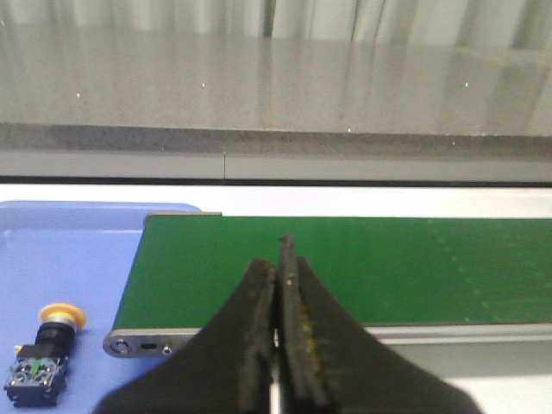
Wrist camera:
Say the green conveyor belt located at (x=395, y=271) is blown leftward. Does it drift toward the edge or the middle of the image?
The middle

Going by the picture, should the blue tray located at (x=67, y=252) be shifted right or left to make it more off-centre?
Left

